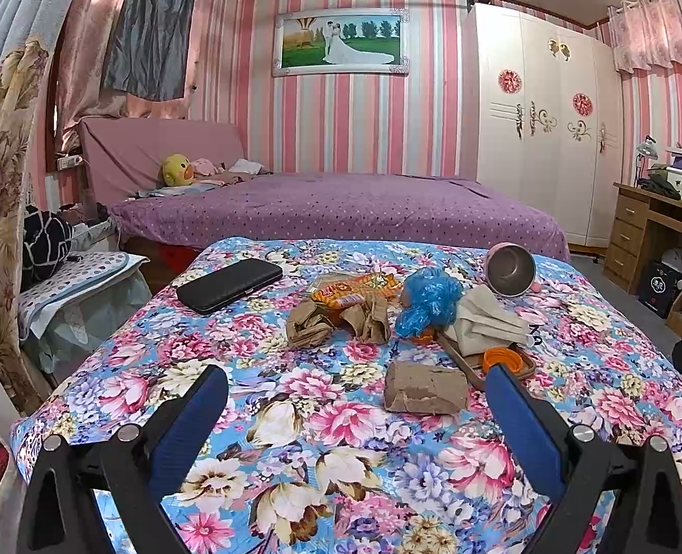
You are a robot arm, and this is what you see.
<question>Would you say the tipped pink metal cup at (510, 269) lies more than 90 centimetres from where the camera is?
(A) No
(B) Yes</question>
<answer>A</answer>
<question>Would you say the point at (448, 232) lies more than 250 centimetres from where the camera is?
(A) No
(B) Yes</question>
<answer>A</answer>
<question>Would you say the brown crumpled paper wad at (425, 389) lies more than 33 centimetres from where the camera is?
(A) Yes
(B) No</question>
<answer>B</answer>
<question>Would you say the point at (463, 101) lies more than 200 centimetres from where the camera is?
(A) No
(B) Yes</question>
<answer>B</answer>
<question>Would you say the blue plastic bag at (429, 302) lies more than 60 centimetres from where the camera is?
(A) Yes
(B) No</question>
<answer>B</answer>
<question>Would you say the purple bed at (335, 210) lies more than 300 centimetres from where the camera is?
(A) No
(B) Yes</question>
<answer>A</answer>
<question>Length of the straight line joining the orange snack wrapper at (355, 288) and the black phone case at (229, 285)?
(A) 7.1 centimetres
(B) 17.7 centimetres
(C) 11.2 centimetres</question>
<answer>B</answer>
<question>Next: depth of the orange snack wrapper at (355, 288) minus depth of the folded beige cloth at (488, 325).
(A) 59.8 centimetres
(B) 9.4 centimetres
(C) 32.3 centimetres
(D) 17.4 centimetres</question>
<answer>B</answer>
